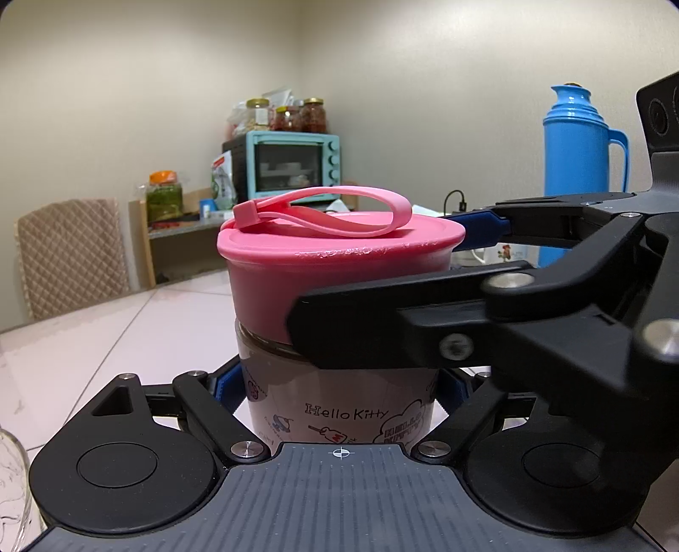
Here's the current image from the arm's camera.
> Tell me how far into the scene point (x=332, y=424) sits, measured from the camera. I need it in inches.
3.6 in
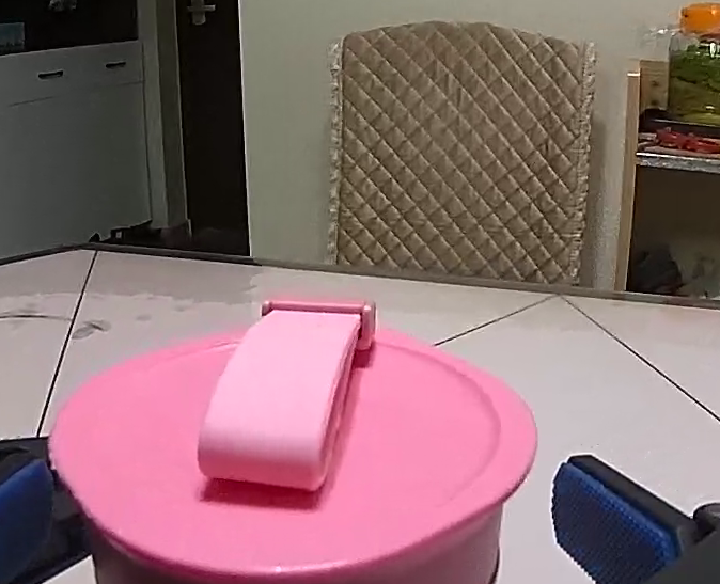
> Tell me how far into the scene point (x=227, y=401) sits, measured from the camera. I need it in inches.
5.3 in
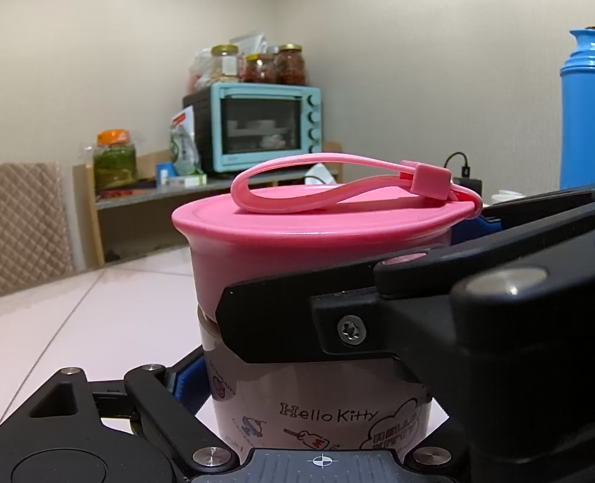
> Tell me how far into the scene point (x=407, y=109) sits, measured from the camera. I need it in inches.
43.8 in
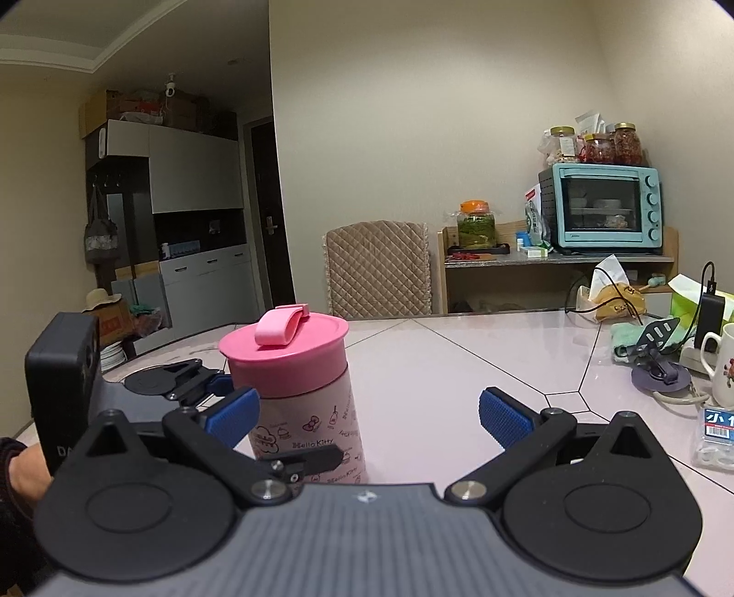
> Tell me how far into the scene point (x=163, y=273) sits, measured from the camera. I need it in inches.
84.4 in
